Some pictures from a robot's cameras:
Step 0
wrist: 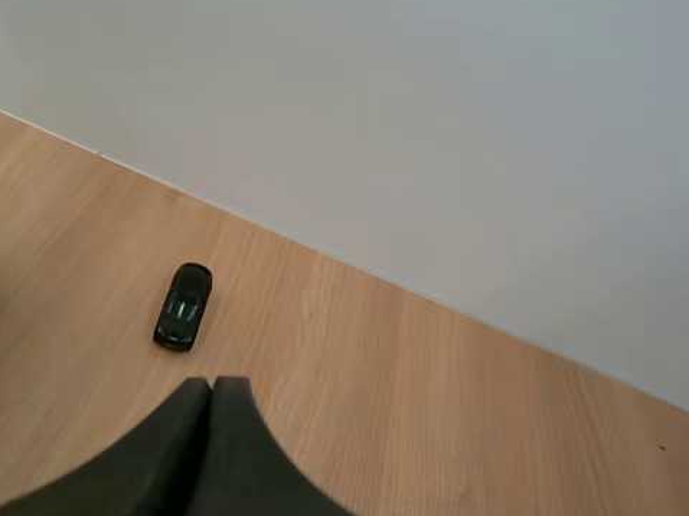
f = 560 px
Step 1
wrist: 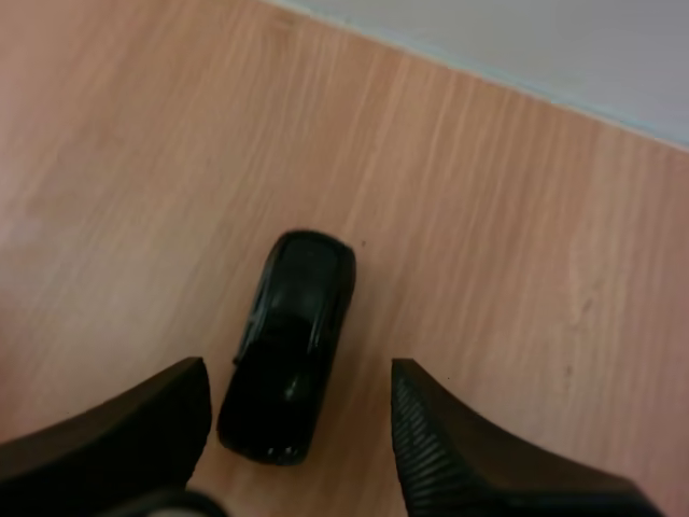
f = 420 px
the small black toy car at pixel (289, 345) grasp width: 3 cm
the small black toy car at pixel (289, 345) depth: 12 cm
